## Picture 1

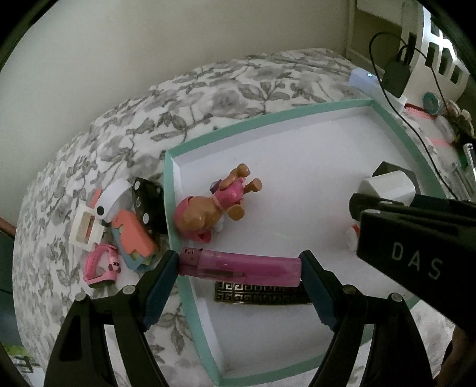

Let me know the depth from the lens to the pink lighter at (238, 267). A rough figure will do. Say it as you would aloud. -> Eleven centimetres.
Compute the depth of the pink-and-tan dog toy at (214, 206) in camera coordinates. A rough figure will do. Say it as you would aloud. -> Fourteen centimetres.
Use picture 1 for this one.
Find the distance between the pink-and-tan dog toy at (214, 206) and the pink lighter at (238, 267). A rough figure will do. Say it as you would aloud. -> Five centimetres.
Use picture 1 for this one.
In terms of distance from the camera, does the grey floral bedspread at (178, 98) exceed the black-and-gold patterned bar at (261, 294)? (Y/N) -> Y.
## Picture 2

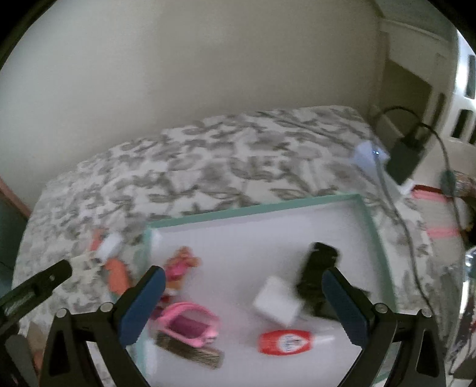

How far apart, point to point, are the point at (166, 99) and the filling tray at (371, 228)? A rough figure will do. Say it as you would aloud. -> Fifty-two centimetres.
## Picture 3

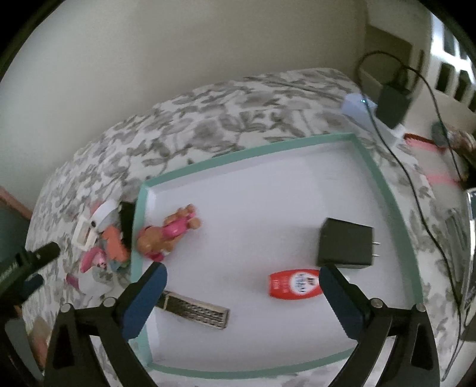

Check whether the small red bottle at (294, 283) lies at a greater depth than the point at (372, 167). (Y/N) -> N.
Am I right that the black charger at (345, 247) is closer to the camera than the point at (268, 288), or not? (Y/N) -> Y.
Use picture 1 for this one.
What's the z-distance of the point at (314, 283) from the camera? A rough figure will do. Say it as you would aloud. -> Nine centimetres.
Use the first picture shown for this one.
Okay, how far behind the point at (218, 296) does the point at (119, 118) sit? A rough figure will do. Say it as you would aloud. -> Eighteen centimetres.
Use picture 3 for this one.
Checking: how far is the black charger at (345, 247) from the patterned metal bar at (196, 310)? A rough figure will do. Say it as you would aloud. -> Fifteen centimetres.
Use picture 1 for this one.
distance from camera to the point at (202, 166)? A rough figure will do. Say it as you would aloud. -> Twenty centimetres.
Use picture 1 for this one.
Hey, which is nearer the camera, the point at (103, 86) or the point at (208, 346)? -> The point at (208, 346).
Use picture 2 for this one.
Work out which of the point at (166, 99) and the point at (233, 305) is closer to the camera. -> The point at (233, 305).
